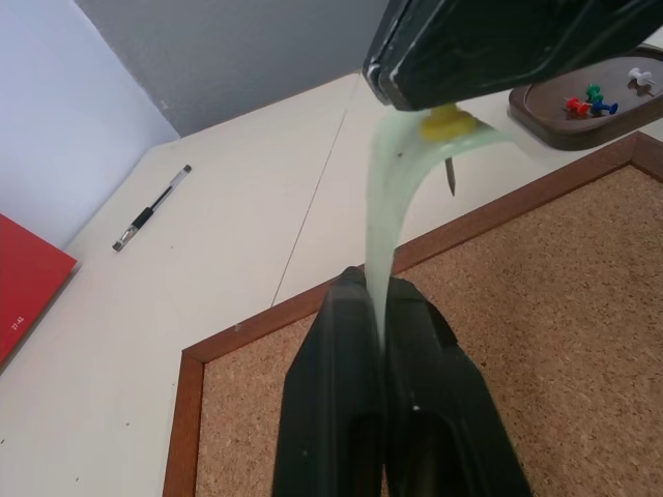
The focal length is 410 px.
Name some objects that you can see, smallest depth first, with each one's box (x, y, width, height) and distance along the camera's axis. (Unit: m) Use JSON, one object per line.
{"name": "cork board", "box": [196, 167, 467, 330], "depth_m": 0.170}
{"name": "blue push pin", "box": [590, 99, 28, 16], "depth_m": 0.244}
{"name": "white push pin", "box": [628, 67, 27, 19], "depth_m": 0.246}
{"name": "green push pin", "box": [585, 84, 18, 20], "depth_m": 0.254}
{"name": "red push pin", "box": [566, 97, 26, 18], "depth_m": 0.256}
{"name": "brown tray", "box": [509, 46, 154, 104], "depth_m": 0.274}
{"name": "red book", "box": [0, 214, 77, 150], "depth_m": 0.441}
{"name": "black pen", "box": [113, 165, 79, 87], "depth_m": 0.485}

